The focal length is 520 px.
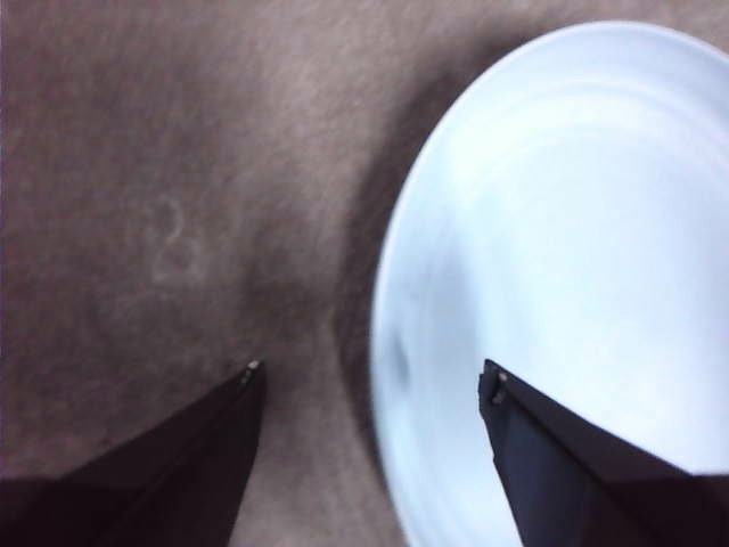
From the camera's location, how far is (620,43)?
0.169 metres

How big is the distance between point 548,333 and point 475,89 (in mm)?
79

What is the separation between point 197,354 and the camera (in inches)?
5.25

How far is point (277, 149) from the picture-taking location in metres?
0.149

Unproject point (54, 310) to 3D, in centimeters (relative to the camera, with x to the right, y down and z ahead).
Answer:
(-7.6, 0.9, 12.4)

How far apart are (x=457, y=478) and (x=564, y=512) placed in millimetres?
63

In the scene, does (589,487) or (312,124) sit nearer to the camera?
(589,487)

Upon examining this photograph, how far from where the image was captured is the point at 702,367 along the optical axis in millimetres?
187

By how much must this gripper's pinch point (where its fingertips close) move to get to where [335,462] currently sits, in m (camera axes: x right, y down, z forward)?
(-0.010, 0.024, 0.008)

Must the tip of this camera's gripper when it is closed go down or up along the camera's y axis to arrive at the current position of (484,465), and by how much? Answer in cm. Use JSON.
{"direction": "down", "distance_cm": 2.9}

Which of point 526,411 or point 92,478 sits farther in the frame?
point 526,411

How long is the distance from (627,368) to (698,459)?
0.043 meters

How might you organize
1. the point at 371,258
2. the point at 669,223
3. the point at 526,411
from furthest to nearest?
the point at 669,223 > the point at 371,258 > the point at 526,411

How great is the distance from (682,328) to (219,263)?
6.35 inches

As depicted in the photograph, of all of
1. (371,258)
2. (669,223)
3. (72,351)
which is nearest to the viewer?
(72,351)

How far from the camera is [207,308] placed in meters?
0.136

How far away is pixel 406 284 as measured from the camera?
0.489 ft

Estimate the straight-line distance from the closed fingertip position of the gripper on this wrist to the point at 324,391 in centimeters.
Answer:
1.7

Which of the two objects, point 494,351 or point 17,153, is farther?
point 494,351

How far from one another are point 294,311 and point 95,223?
0.179ft

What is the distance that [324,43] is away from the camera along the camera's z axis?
159 mm

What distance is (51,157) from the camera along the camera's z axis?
5.08 inches

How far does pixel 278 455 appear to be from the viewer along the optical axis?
0.136 meters

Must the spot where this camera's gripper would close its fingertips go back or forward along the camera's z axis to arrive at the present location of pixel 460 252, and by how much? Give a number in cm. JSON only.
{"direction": "forward", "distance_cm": 2.7}

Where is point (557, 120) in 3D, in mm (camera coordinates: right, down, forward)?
(63, -52, 176)

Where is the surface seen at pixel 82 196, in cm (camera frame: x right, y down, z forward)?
(-7.3, -1.9, 13.0)

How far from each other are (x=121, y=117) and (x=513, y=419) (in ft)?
0.401
